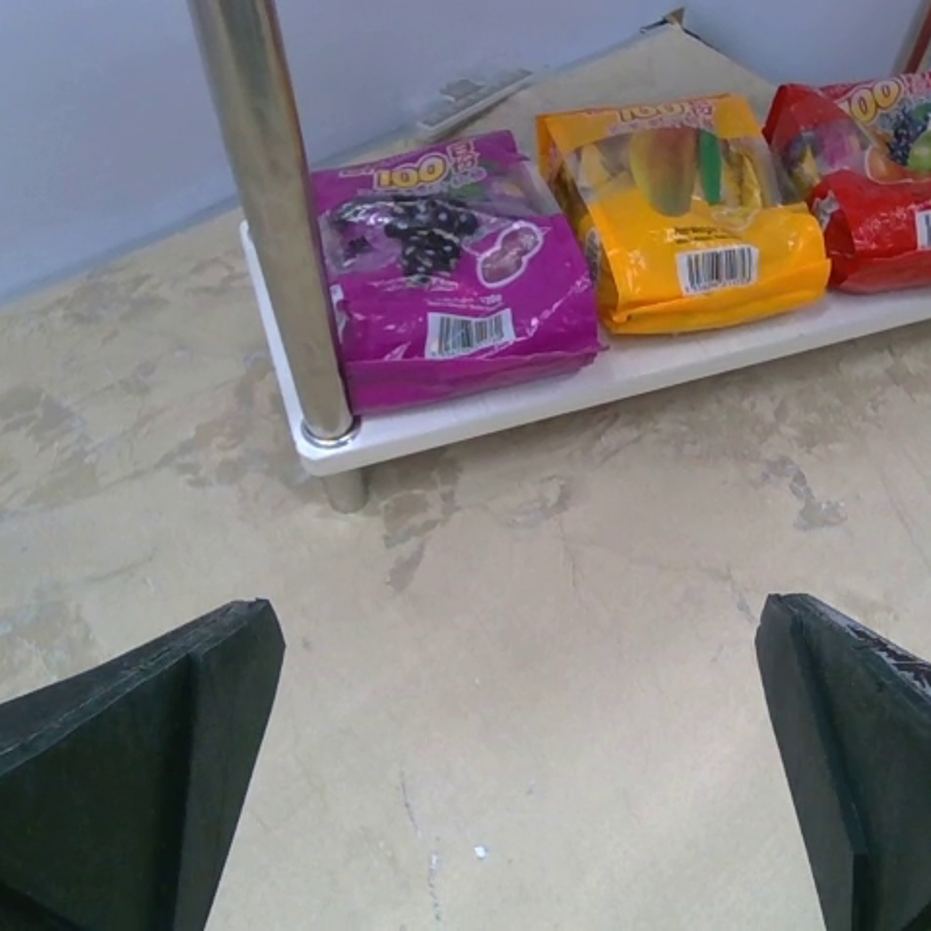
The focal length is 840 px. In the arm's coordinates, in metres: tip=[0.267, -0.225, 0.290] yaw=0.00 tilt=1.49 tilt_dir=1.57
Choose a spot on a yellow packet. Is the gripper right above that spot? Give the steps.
Yellow packet: at (705, 247)
Spot straight below the gripper: (505, 909)
Error right in the picture ~ 0.090 m
Error up in the picture ~ 0.292 m
Picture right, in the arm's axes = (cos(yaw), sin(yaw)) = (cos(0.00), sin(0.00)) = (1.000, 0.000)
Picture up, in the arm's axes = (-sin(yaw), cos(yaw)) = (0.000, 1.000)
Move = error right * picture right + error up * picture up = 0.090 * (1.000, 0.000) + 0.292 * (0.000, 1.000) = (0.090, 0.292) m
Target = tip + move = (0.267, -0.225) + (0.090, 0.292) = (0.357, 0.067) m
Length of the move = sqrt(0.090**2 + 0.292**2) = 0.306 m
Lined up (within 0.02 m)? 0.306 >= 0.02, so no
